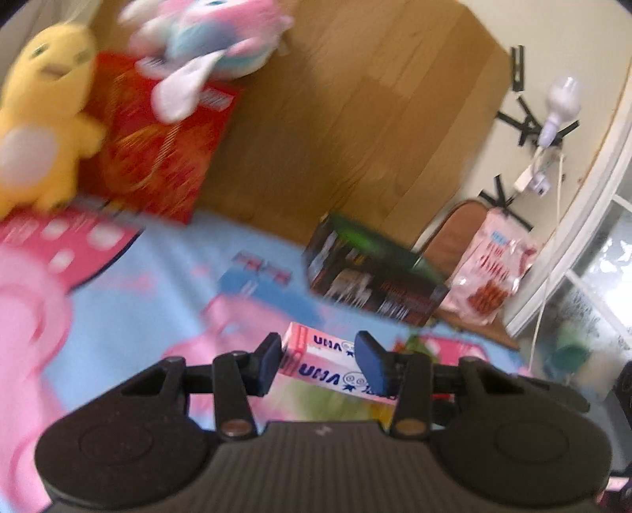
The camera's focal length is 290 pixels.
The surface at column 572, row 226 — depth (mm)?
The camera is 584mm from the surface at column 572, row 226.

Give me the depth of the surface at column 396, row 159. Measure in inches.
Roughly 18.1in.

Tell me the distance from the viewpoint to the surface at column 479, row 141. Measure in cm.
The depth is 45.0cm.

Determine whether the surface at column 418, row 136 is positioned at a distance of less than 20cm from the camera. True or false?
false

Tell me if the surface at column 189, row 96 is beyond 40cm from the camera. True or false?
false

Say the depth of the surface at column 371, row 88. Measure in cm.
Roughly 38.7cm from the viewpoint.

